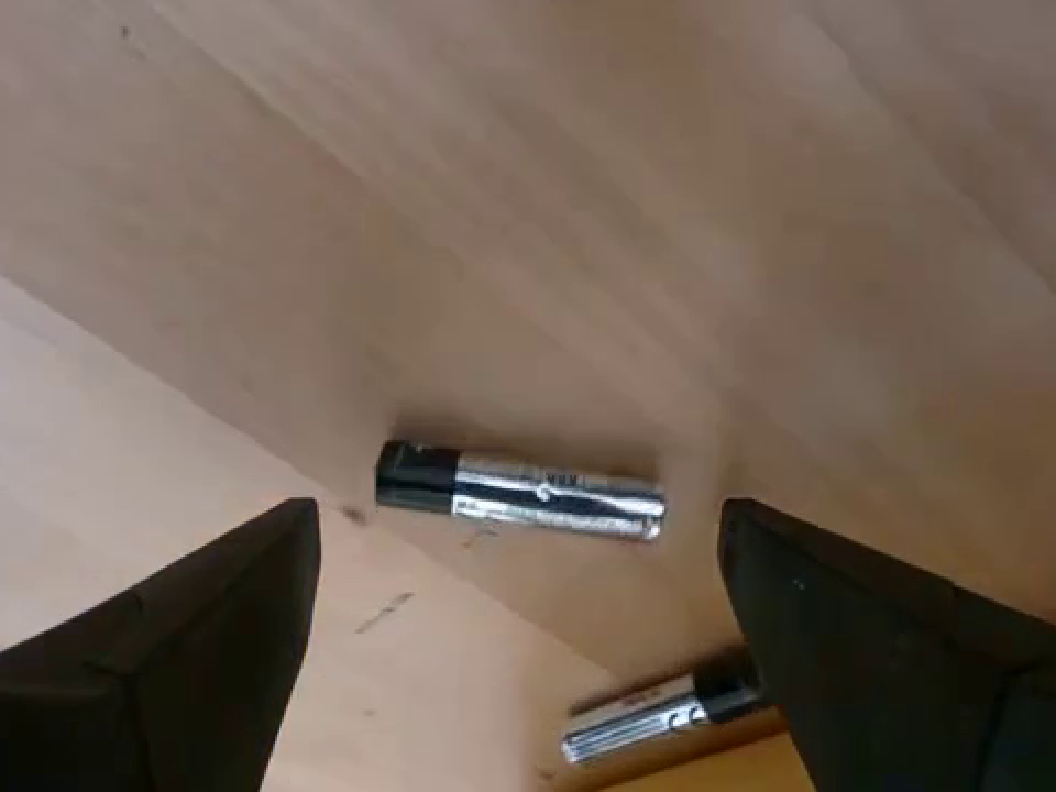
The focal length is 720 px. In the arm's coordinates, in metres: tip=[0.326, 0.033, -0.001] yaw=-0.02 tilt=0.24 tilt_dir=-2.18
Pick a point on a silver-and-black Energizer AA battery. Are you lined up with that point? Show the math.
Silver-and-black Energizer AA battery: at (434, 480)
Going straight down, the gripper lands at: (539, 513)
Gap right in the image ≈ -0.017 m
Gap up in the image ≈ 0.005 m
Image right, in the arm's axes = (cos(yaw), sin(yaw)) = (cos(-0.02), sin(-0.02)) = (1.000, -0.020)
Image up, in the arm's axes = (-sin(yaw), cos(yaw)) = (0.020, 1.000)
Move = gap right * image right + gap up * image up = -0.017 * (1.000, -0.020) + 0.005 * (0.020, 1.000) = (-0.017, 0.005) m
Goal = tip + move = (0.326, 0.033) + (-0.017, 0.005) = (0.309, 0.038) m
Length of the move = sqrt((-0.017)^2 + 0.005^2) = 0.018 m
Lined up (within 0.02 m)? 0.018 < 0.02, so yes
